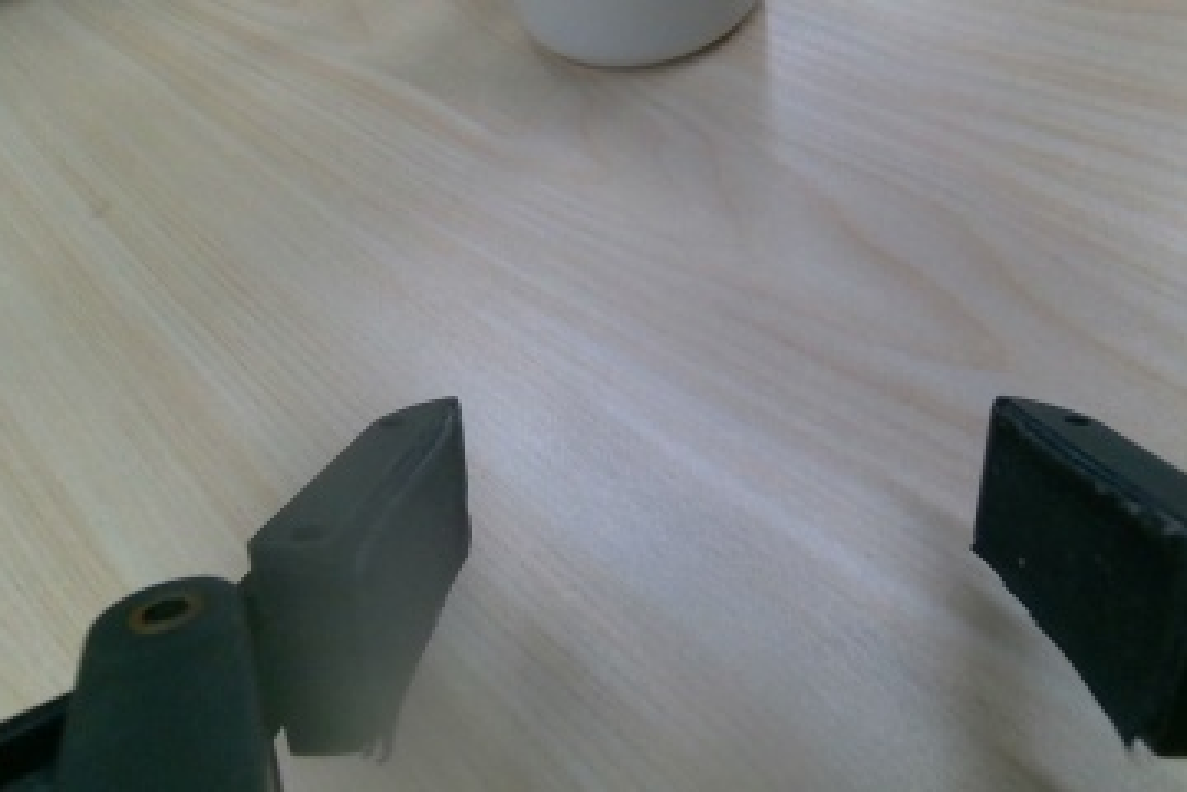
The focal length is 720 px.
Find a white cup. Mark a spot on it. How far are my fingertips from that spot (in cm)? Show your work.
Where the fingertips would meet: pixel (715, 437), depth ~ 11.2 cm
White cup: pixel (608, 41), depth ~ 18.0 cm
Forward = object depth - fingertip depth = 18.0 - 11.2 = 6.8 cm
Right of the fingertips ~ -2.1 cm
Down from the fingertips ~ -9.6 cm
Straight-line distance = sqrt(forward**2 + right**2 + down**2) = sqrt(6.8**2 + (-2.1)**2 + (-9.6)**2) = 12.0 cm
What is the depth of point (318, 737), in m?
0.069
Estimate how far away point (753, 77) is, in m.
0.182
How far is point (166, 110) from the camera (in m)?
0.213
